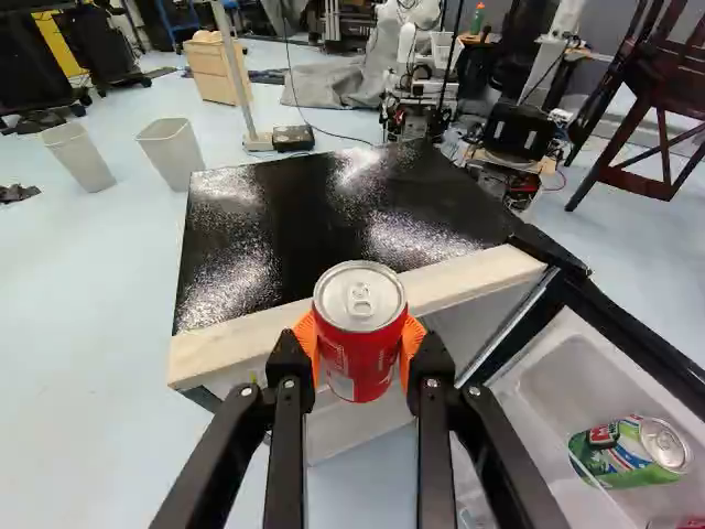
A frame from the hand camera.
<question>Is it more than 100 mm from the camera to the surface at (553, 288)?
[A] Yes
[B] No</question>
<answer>A</answer>
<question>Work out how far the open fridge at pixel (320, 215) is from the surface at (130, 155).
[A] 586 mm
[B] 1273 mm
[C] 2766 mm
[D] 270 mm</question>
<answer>C</answer>
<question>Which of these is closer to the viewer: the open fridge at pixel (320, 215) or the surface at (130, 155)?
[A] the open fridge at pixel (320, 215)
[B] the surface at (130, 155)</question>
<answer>A</answer>
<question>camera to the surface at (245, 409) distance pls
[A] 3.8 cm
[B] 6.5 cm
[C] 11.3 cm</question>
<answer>C</answer>
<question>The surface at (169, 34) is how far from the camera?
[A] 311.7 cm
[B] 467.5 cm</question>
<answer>B</answer>
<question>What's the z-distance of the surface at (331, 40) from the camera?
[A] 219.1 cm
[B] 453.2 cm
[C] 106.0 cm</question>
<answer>B</answer>
